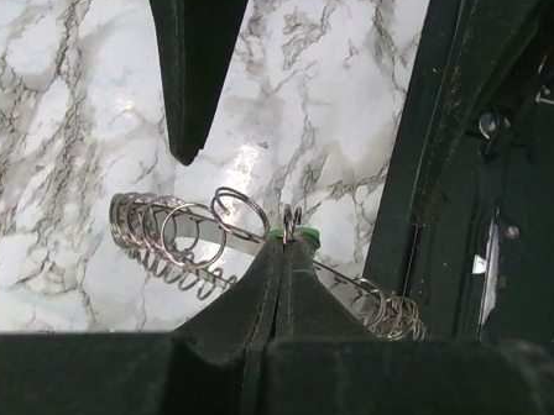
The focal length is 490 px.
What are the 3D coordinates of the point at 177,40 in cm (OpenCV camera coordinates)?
(-2.6, -4.3, 12.5)

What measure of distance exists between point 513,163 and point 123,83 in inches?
13.94

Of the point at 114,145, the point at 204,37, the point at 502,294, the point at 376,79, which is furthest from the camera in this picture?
the point at 376,79

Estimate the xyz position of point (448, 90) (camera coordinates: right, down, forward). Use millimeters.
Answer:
(41, -28, 111)

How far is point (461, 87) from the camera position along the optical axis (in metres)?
0.11

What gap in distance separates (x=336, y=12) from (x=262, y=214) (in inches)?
8.84

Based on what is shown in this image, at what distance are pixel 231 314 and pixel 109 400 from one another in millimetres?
58

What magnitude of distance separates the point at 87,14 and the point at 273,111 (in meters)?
0.20

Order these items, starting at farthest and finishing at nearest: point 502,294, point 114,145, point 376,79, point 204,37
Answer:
point 376,79 → point 114,145 → point 502,294 → point 204,37

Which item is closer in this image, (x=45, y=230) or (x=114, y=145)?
(x=45, y=230)

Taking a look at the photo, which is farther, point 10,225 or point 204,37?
point 10,225

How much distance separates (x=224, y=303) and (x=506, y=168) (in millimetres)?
388

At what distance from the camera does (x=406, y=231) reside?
1.307ft

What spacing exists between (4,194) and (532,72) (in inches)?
18.25

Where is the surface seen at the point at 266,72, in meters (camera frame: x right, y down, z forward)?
(-0.009, -0.124, 0.441)

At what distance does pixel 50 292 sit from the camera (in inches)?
14.51

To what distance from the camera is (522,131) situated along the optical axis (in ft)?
1.39

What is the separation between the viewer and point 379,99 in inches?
17.18

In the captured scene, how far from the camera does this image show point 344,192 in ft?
1.33

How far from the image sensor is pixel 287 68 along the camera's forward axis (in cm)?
44.4

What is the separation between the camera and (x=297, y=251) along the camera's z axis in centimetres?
13.2

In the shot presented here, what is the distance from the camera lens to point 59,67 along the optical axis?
1.424 feet

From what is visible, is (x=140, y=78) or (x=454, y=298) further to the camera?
(x=140, y=78)
